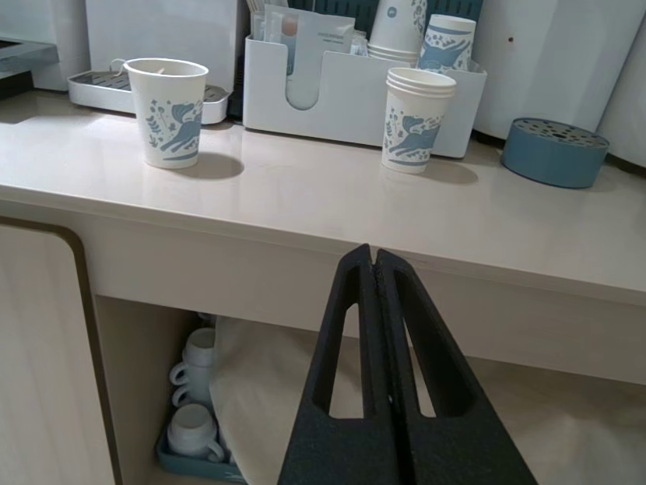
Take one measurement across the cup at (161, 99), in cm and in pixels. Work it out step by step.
Real size ~ 10.9 cm
Endpoints: (153, 166), (167, 58)
Size in pixels = sqrt((167 - 153)**2 + (166 - 58)**2) = 109 px
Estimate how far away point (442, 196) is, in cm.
53.9
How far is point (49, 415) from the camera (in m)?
0.58
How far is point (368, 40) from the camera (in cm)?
69.6
